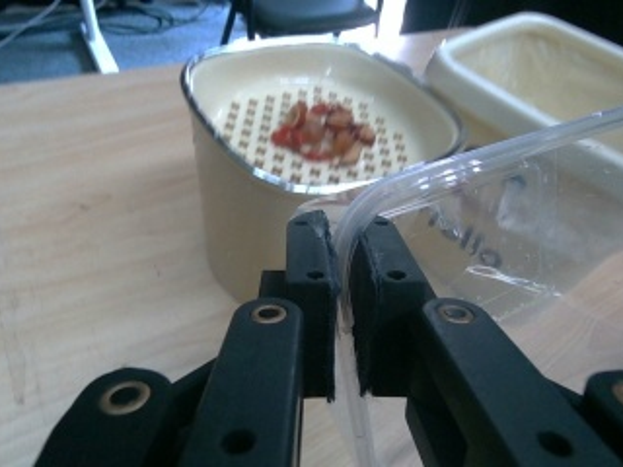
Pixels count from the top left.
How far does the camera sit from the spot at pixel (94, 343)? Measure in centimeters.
Estimated at 25.5cm.
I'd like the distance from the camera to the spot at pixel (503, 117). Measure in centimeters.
23.2cm from the camera.
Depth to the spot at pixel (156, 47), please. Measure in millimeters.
Somewhere near 1692mm.
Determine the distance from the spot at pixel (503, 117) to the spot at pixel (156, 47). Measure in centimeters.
I get 177.5cm.
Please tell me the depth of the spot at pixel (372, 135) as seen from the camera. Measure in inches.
10.0in or so.
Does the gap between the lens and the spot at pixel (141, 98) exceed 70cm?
no
